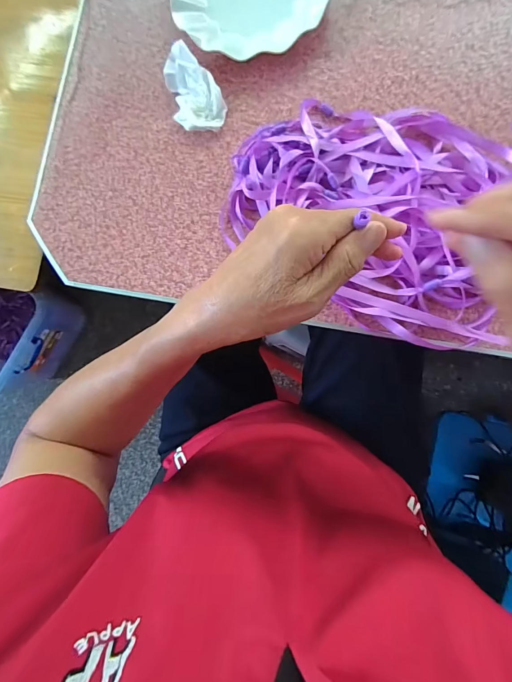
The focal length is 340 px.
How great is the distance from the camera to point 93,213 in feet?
1.264

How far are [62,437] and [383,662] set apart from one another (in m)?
0.259

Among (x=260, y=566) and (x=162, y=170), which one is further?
(x=162, y=170)

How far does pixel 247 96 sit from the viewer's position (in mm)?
366

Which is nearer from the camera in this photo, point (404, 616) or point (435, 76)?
point (404, 616)

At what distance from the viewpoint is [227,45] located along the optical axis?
35.0 centimetres

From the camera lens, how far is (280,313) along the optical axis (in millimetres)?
201

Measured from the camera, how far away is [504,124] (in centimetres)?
34.2

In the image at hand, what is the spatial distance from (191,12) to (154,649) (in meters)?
0.561

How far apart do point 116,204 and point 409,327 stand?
35.8 centimetres

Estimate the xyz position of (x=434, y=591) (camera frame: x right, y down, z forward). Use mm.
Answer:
(106, 145, 225)

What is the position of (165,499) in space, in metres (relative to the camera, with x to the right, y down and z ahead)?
(-0.067, 0.112, 0.266)

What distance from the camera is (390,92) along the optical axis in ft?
1.158

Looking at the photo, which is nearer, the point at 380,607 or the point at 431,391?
the point at 380,607

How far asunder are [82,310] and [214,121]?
96.2cm

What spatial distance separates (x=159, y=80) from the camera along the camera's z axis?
37.3 cm

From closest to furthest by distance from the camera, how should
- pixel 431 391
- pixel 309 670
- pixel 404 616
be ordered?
1. pixel 309 670
2. pixel 404 616
3. pixel 431 391

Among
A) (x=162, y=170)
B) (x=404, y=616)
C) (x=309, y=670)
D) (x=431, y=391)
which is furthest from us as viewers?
(x=431, y=391)

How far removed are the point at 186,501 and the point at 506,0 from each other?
608mm

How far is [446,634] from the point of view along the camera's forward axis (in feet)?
0.677

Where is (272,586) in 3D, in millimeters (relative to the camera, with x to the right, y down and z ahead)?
(9, 136, 213)

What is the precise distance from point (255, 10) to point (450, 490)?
799mm

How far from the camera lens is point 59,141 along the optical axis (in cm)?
38.4
